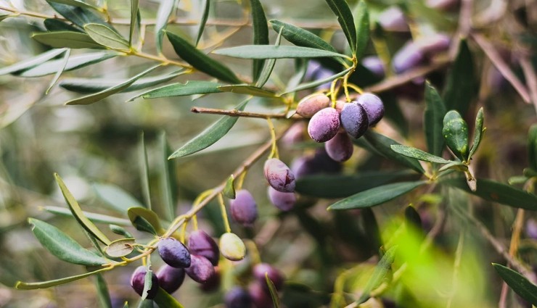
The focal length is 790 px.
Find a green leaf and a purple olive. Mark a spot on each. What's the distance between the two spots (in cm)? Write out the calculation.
Green leaf: pixel (275, 52), depth ≈ 37.2 cm
Purple olive: pixel (354, 119), depth ≈ 36.3 cm
Gap across the image ≈ 4.8 cm
Depth gap = 37.2 - 36.3 = 0.9 cm
Straight-line distance = √(gap across the image² + depth gap²) = √(4.8² + 0.9²) = 4.9 cm
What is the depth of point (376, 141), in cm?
40.4
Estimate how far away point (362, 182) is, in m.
0.454
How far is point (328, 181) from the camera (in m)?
0.453
